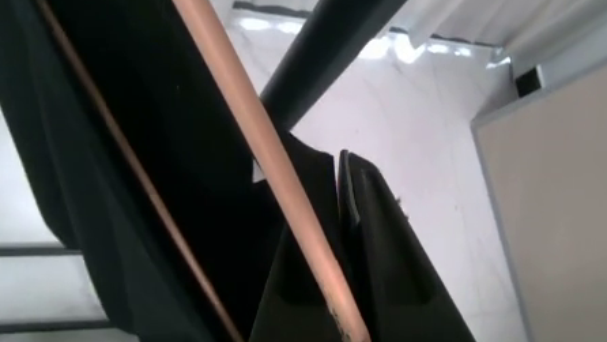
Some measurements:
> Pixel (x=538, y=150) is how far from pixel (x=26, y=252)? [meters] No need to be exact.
Roughly 1.4m
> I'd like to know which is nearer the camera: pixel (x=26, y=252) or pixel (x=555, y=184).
Pixel (x=26, y=252)
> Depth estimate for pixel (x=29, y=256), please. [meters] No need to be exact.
Roughly 0.9m
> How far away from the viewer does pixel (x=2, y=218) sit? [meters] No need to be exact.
Roughly 0.9m
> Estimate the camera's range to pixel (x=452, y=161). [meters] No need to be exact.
Roughly 1.4m
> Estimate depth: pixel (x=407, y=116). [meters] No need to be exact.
Roughly 1.4m
